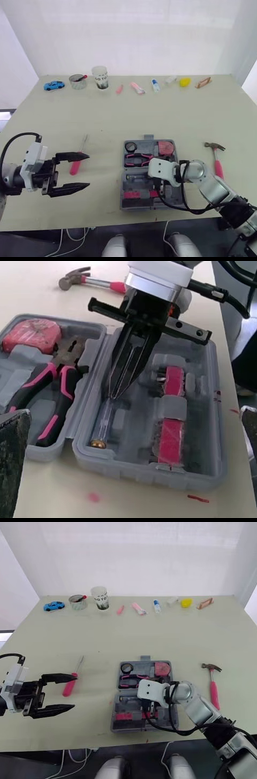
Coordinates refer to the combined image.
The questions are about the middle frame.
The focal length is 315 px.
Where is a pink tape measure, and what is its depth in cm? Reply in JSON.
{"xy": [31, 337], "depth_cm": 34.8}
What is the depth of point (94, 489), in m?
0.231
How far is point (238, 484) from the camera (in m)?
0.239
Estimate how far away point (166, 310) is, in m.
0.269
